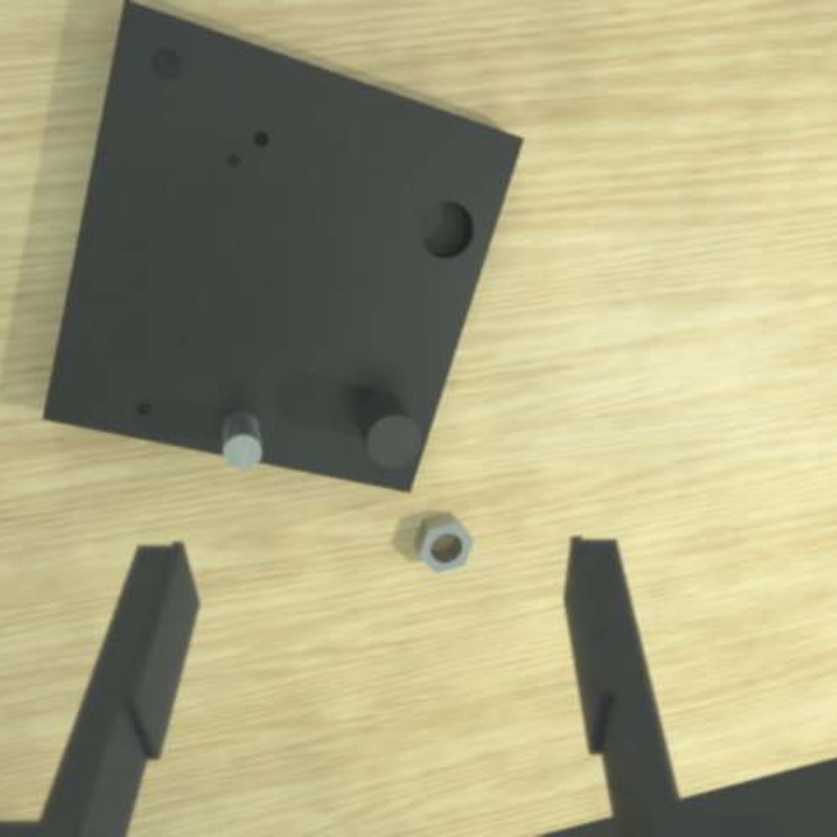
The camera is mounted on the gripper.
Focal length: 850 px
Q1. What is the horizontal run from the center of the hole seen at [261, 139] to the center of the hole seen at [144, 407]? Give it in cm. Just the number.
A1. 13

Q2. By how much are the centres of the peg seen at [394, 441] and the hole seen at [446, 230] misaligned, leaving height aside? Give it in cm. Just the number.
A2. 9

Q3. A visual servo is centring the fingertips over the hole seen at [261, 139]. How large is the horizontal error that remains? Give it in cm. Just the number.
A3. 7

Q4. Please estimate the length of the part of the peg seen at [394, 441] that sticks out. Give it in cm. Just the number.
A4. 3

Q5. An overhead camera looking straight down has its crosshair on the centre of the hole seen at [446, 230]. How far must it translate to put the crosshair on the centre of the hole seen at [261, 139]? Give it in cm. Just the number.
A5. 9

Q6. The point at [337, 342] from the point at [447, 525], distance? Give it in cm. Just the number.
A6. 11

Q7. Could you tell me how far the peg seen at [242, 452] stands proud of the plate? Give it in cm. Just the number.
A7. 3

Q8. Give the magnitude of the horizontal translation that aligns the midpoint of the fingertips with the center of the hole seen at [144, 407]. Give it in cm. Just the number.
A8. 8

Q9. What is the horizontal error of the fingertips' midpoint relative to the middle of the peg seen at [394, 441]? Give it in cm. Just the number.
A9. 7

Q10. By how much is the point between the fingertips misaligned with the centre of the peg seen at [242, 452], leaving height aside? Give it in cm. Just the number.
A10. 6

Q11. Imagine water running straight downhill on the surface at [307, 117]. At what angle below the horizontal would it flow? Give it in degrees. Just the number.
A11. 0

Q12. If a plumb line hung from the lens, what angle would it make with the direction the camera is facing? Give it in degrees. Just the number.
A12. 23

